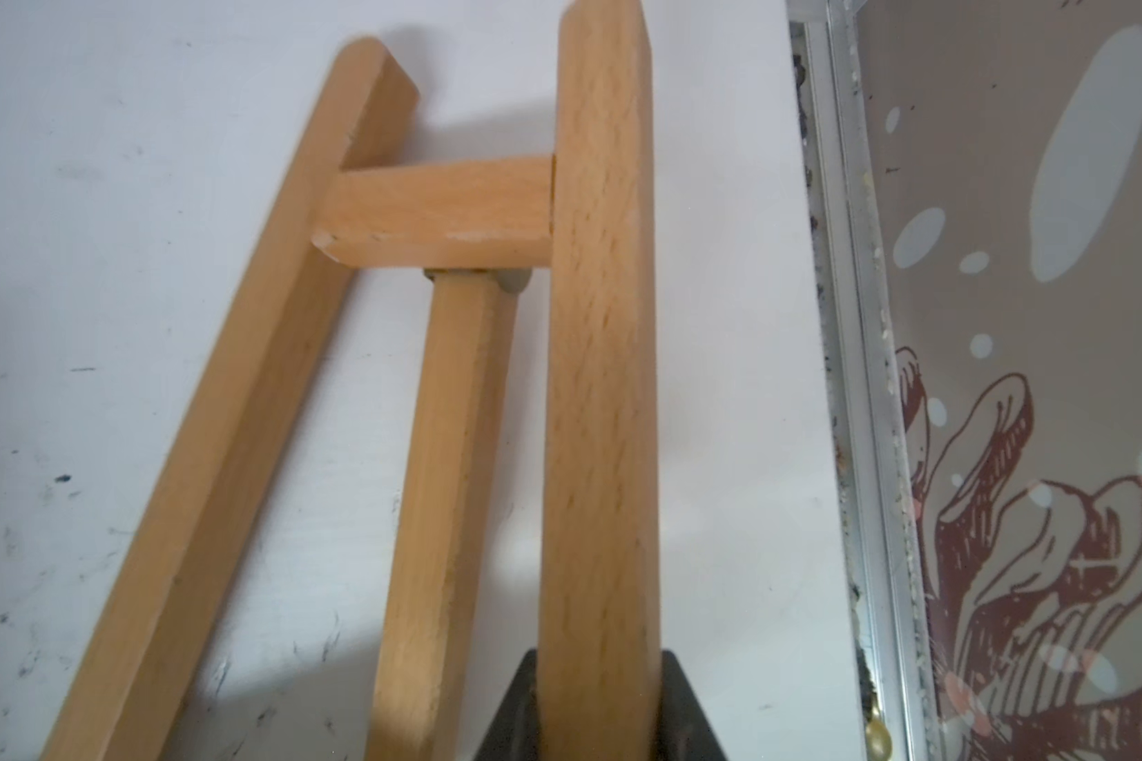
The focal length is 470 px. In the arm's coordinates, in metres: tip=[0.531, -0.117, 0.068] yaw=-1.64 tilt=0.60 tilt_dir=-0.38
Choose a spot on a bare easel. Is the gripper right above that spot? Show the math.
Bare easel: at (476, 219)
Spot straight below the gripper: (602, 674)
Error right in the picture ≈ -0.027 m
Error up in the picture ≈ 0.088 m
Picture right, in the arm's axes = (cos(yaw), sin(yaw)) = (cos(-1.64), sin(-1.64)) = (-0.069, -0.998)
Picture up, in the arm's axes = (-sin(yaw), cos(yaw)) = (0.998, -0.069)
Move = error right · picture right + error up · picture up = -0.027 · (-0.069, -0.998) + 0.088 · (0.998, -0.069) = (0.090, 0.021) m
Target = tip + move = (0.531, -0.117) + (0.090, 0.021) = (0.621, -0.096) m
Distance to move = √(0.090² + 0.021²) = 0.092 m
Lined up (within 0.02 m)? 0.092 ≥ 0.02, so no
